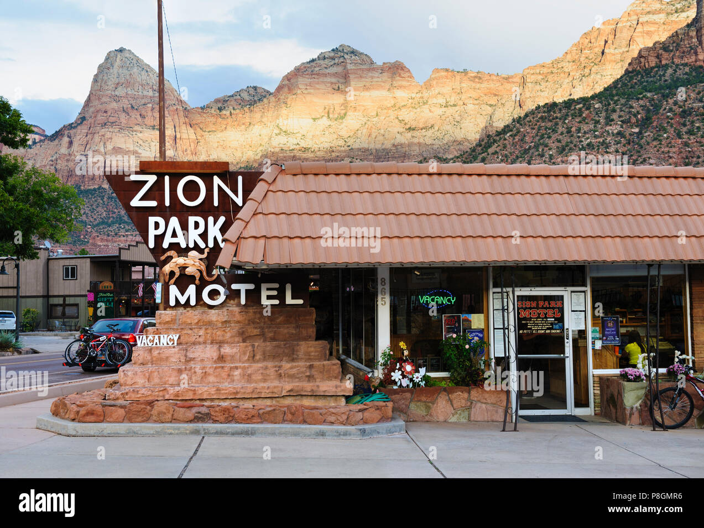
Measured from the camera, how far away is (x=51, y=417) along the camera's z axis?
29.3 feet

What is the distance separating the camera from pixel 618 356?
1055 centimetres

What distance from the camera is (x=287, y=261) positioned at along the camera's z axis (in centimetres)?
848

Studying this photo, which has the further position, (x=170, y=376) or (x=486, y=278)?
(x=486, y=278)

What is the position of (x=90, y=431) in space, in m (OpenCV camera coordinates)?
(-3.67, 2.36, 8.29)

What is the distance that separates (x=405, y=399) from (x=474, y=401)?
117 cm

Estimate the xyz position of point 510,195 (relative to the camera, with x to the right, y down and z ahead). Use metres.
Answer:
(2.71, -1.16, 10.07)

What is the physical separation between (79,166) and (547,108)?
229ft

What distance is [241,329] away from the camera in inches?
366

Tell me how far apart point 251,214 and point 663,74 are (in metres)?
79.3

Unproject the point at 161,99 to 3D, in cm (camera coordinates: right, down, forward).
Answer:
(-576, -499, 1785)

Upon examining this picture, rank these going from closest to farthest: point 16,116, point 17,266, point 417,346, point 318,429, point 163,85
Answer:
point 318,429
point 417,346
point 163,85
point 16,116
point 17,266

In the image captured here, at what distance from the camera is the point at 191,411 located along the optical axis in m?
8.59

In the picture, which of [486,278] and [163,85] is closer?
[486,278]

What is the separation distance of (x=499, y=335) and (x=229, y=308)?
467cm

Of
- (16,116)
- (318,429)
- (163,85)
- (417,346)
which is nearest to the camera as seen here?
(318,429)

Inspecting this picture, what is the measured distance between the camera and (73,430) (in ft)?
27.3

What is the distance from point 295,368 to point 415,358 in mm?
2418

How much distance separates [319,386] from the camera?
8858 mm

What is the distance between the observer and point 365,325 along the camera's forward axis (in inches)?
432

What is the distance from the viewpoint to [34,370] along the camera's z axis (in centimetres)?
1871

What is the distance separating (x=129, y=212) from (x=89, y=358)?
971 cm
